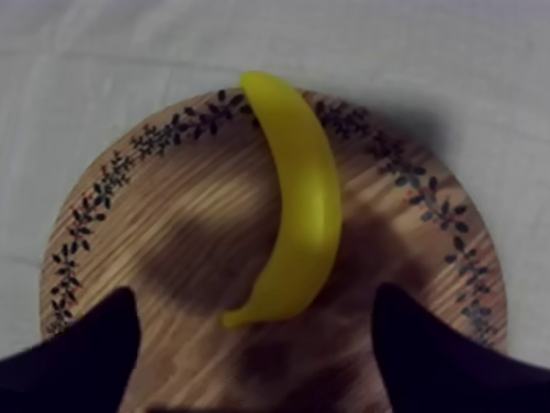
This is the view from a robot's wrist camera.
In this image, the depth of the board located at (x=144, y=209) is roughly 260 millimetres.
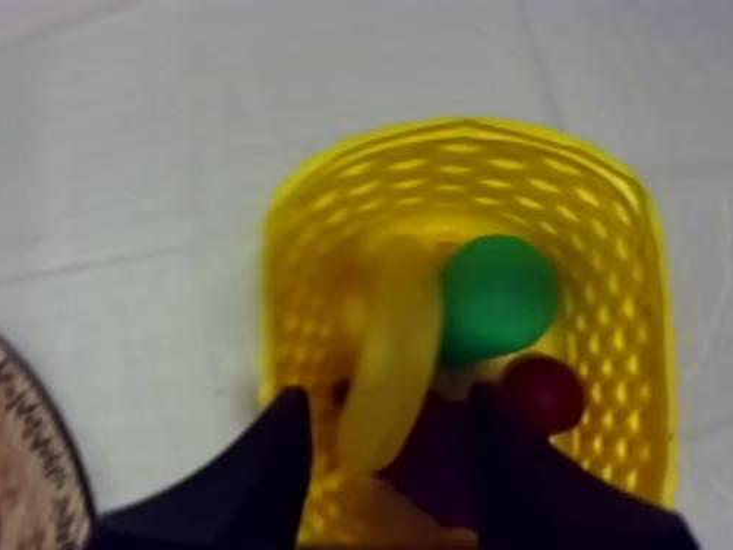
In this image, the depth of the green pear located at (x=495, y=297) is roughly 266 millimetres.
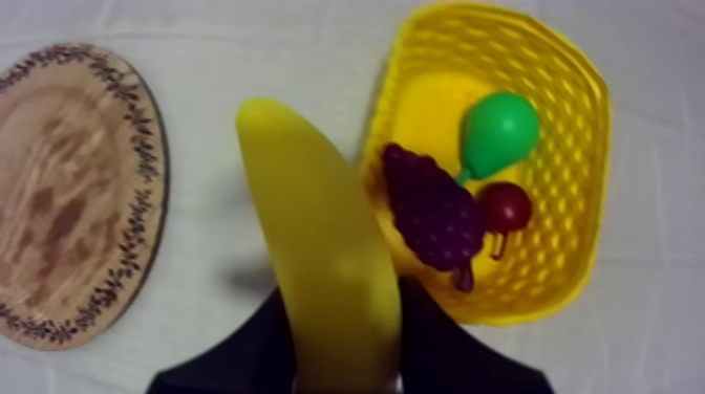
In this image, the depth of the yellow basket located at (x=588, y=136) is roughly 282 millimetres.
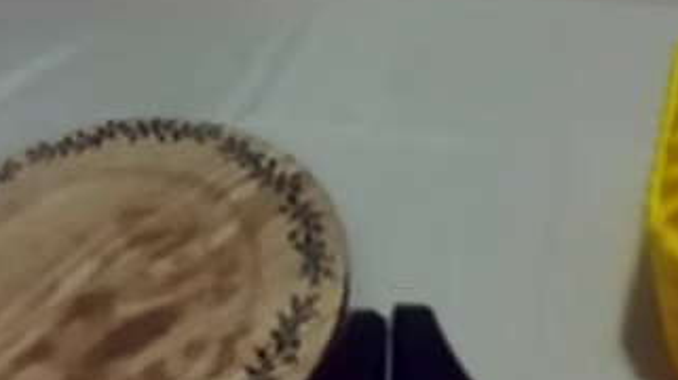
In this image, the depth of the point at (x=256, y=294) is roughly 435 millimetres.
